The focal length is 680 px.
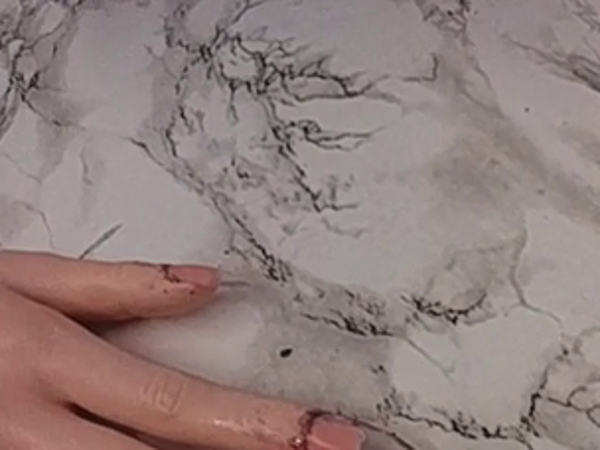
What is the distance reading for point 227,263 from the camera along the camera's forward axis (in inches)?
7.92

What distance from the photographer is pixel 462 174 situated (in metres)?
0.202

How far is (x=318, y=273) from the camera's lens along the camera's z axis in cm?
19.0

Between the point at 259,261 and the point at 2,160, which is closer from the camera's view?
the point at 259,261

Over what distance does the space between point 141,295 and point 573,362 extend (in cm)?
11.2

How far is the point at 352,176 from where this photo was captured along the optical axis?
0.213 metres

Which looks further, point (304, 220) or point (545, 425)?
point (304, 220)

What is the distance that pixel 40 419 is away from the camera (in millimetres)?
148

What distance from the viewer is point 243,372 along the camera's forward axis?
175 mm

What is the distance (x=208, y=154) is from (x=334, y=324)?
0.089 metres

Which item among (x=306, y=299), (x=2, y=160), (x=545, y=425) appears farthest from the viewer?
(x=2, y=160)

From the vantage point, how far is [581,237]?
0.175 metres

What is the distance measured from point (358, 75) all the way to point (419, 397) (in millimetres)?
132

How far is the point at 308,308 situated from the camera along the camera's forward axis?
7.22 inches

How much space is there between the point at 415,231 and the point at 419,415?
5.7 cm

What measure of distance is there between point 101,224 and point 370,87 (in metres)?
0.106

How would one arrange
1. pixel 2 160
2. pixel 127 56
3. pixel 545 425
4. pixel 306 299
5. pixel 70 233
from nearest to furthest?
1. pixel 545 425
2. pixel 306 299
3. pixel 70 233
4. pixel 2 160
5. pixel 127 56

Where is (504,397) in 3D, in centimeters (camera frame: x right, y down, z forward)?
(4.7, 4.1, 15.1)

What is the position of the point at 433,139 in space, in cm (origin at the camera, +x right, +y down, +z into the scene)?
(4.3, -2.8, 21.5)

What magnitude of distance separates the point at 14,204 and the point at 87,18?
139 millimetres

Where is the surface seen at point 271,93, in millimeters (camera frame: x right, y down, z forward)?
(-11, -49, 253)

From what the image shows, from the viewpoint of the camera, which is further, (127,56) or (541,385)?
(127,56)

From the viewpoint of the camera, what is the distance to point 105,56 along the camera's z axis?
1.012ft
